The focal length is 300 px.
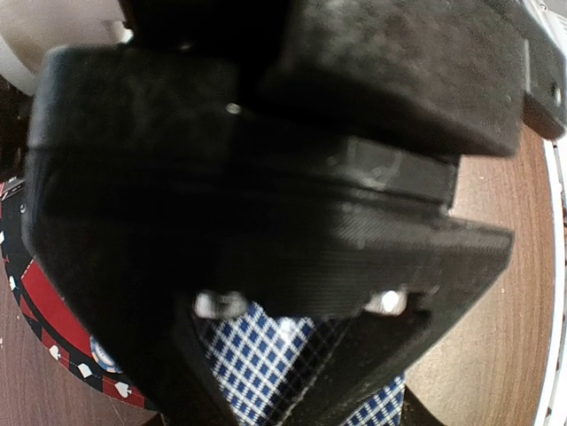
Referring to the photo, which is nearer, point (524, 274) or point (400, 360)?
point (400, 360)

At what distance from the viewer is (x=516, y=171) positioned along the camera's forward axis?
0.190 meters

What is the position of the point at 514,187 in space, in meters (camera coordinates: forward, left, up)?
(0.188, -0.174, 0.027)

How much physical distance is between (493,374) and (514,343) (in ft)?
0.090

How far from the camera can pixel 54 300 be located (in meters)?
0.203

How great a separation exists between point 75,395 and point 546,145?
47.2 cm

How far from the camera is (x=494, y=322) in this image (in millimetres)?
171

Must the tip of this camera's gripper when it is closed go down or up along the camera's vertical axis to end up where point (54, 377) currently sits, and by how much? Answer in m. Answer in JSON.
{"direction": "down", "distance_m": 0.092}

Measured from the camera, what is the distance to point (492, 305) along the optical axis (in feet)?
0.571

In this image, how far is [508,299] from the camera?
0.173m

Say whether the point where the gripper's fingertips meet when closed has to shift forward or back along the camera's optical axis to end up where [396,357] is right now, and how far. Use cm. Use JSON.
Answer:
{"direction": "back", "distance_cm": 4.1}

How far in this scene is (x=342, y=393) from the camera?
5.6 cm

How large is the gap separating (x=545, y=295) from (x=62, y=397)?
1.390 ft

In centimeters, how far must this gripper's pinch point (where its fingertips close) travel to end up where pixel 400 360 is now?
5.1

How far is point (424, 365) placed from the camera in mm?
172

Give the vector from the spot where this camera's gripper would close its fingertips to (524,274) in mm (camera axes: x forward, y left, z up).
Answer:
(82, -173, 13)

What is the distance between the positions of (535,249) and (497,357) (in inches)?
3.41

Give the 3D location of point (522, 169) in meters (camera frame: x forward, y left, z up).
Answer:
(0.189, -0.186, 0.042)

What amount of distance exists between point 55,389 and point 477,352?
360 mm

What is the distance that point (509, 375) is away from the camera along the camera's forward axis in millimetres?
162

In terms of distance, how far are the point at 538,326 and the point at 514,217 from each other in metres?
0.087

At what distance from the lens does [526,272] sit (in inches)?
6.89

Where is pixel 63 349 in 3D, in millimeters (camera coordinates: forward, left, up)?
(194, 201, -112)
